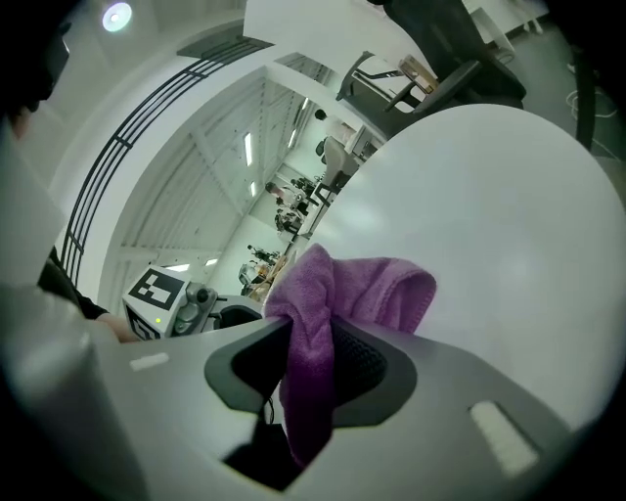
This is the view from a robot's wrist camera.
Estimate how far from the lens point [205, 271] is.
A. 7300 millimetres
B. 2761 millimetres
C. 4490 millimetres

C

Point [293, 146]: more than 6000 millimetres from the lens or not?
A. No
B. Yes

A

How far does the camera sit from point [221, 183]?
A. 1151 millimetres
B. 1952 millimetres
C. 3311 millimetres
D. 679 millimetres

C

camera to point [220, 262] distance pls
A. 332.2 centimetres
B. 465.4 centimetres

B

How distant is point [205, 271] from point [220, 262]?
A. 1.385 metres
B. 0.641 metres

B

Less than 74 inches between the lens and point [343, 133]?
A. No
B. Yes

A

